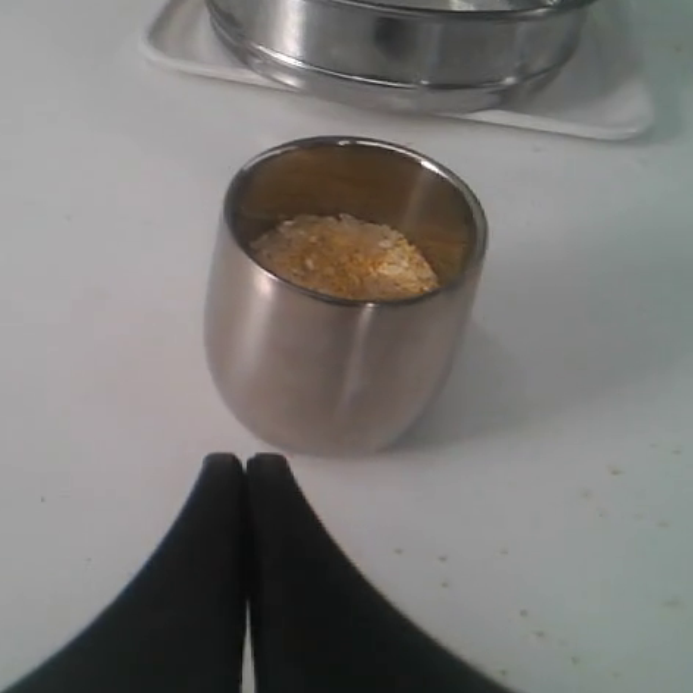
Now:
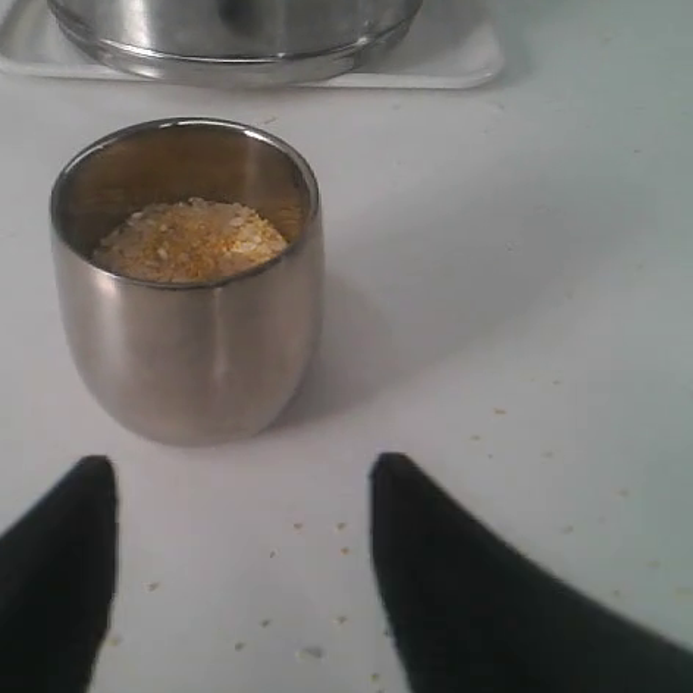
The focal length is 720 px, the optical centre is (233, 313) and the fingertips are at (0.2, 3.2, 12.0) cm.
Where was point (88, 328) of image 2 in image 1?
[232, 323]
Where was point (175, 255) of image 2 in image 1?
[321, 267]
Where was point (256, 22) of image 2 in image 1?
[409, 48]
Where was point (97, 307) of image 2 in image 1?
[247, 305]
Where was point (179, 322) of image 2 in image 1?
[327, 333]
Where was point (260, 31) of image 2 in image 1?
[412, 57]
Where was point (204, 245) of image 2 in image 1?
[351, 262]
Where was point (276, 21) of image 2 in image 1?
[430, 49]
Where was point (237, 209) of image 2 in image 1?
[385, 231]
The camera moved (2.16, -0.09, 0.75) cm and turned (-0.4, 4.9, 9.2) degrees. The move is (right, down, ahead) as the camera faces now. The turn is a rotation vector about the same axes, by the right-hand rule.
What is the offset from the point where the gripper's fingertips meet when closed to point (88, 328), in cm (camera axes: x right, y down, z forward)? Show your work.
Same point in image 1: (232, 323)
Lens distortion: small
With the camera's turn undone = (232, 323) rotated by (0.4, -4.9, -9.2) degrees = (172, 323)
Parallax in x = 172 - 88 = 84 px
Pixels from centre = 172 - 233 = -61 px
Depth = (focal length × move right - pixels from centre × move ahead) / parallax = (720 × 2.16 - (-61) × 0.75) / 84 = (1555.2 - (-45.75)) / 84 = 1600.95 / 84 = 19.1 cm
Right of the camera = (x - centre x) × depth / focal length = (88 - 233) × 19.1 / 720 = -3.8 cm
Down from the camera = (y - centre y) × depth / focal length = (328 - 313) × 19.1 / 720 = 0.4 cm
From the fingertips = (right, down, depth) - fingertips = (-3.8, 0.4, 19.1) - (0.2, 3.2, 12.0) = (-4.0, -2.8, 7.1) cm
Between the fingers? no
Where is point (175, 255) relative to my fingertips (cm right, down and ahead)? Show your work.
Same point in image 1: (321, 267)
Lens distortion: small
With the camera's turn undone = (321, 267) rotated by (0.4, -4.9, -9.2) degrees = (250, 254)
Parallax in x = 250 - 175 = 75 px
Pixels from centre = 250 - 233 = 17 px
Depth = (focal length × move right - pixels from centre × move ahead) / parallax = (720 × 2.16 - 17 × 0.75) / 75 = (1555.2 - 12.75) / 75 = 1542.45 / 75 = 20.6 cm
Right of the camera = (x - centre x) × depth / focal length = (175 - 233) × 20.6 / 720 = -1.7 cm
Down from the camera = (y - centre y) × depth / focal length = (255 - 313) × 20.6 / 720 = -1.7 cm
From the fingertips = (right, down, depth) - fingertips = (-1.7, -1.7, 20.6) - (0.2, 3.2, 12.0) = (-1.9, -4.9, 8.6) cm
Between the fingers? no
